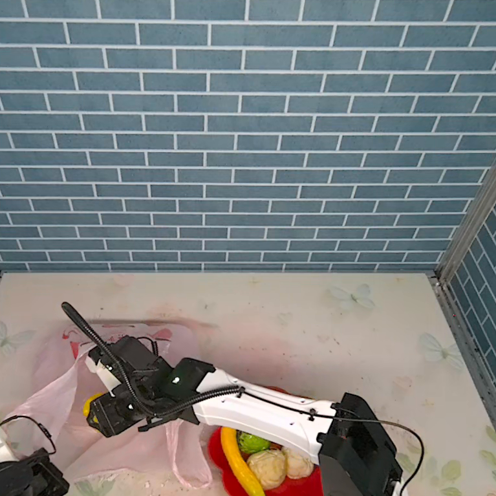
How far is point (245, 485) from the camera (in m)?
0.827
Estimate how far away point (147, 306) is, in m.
1.161
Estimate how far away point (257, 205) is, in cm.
111.1
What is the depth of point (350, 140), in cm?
99.0
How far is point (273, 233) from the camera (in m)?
1.179
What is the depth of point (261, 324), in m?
1.144
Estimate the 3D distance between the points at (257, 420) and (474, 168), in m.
0.833
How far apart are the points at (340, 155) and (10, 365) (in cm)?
85.1
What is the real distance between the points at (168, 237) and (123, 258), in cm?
14.3
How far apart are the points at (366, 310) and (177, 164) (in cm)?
57.4
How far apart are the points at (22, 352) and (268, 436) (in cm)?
69.4
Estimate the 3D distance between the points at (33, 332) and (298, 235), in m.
0.680
